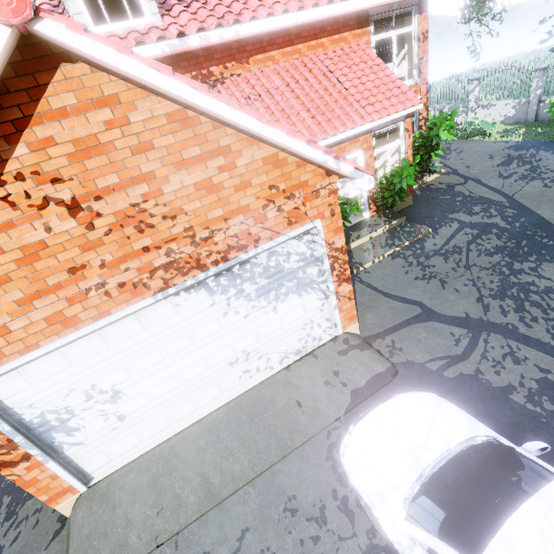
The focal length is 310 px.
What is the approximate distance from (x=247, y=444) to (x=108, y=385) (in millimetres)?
2343

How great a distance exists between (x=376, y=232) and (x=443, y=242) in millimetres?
1953

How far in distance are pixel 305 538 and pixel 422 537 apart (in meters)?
1.75

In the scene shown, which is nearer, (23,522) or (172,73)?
(172,73)

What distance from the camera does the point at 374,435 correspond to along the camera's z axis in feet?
12.7

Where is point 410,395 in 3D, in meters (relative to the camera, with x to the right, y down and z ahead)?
(1.91, 1.69, 4.26)

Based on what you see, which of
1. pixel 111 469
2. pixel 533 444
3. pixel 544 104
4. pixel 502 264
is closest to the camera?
pixel 533 444

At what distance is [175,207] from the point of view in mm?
3954

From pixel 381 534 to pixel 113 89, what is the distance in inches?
229

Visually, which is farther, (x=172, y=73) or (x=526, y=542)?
(x=172, y=73)

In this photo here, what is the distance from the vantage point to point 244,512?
430cm

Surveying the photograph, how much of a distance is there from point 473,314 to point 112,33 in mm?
10355

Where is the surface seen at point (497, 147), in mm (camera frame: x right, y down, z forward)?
(10303, -6028, 14131)

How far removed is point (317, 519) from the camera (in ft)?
13.1

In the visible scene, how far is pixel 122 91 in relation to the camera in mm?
3306

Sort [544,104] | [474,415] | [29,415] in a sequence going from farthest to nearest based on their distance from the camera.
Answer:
[544,104]
[474,415]
[29,415]

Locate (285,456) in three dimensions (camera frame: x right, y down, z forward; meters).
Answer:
(0.14, 2.86, 4.80)

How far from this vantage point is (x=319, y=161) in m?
4.35

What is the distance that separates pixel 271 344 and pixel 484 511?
12.1ft

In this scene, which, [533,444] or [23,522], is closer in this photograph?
[533,444]

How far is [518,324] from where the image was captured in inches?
224

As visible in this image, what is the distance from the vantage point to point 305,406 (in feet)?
17.4

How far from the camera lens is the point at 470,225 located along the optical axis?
29.9 feet
